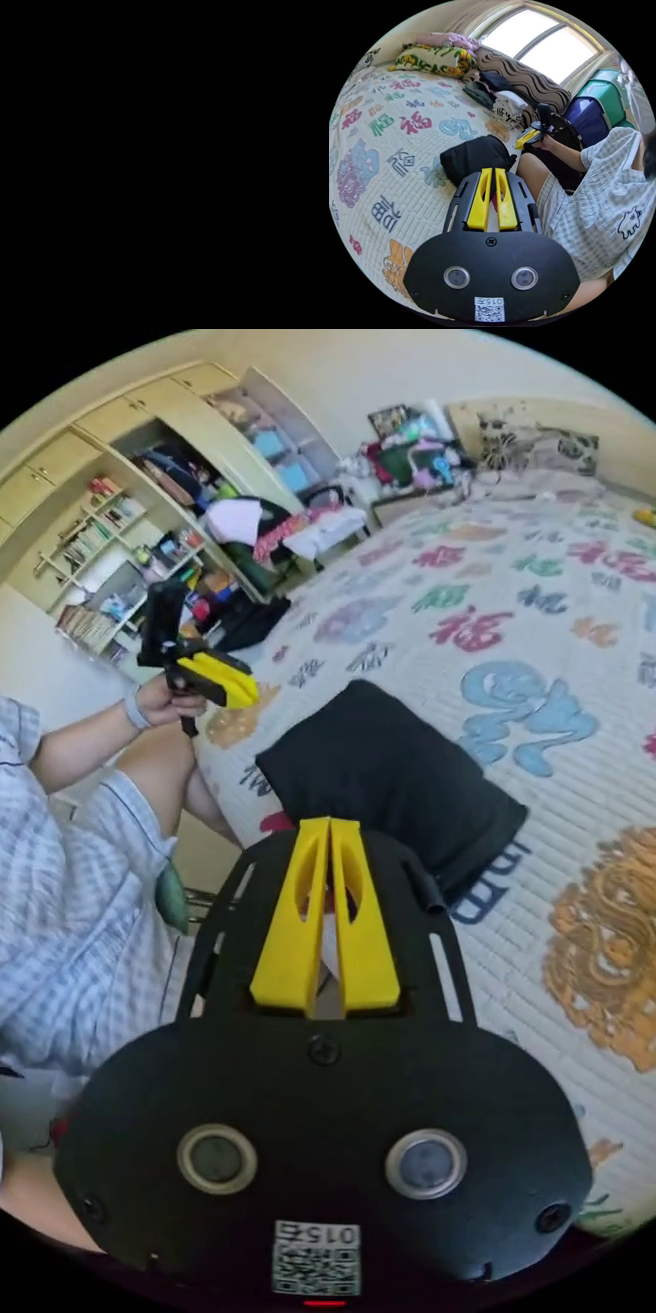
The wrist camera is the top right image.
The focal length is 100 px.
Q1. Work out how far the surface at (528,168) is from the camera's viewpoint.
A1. Close to 44 cm.

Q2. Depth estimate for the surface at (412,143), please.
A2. 20 cm, roughly.

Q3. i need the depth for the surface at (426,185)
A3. Around 18 cm.

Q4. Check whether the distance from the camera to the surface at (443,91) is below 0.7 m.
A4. Yep

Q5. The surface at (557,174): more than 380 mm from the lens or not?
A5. Yep

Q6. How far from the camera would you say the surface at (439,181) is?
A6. 20 cm.

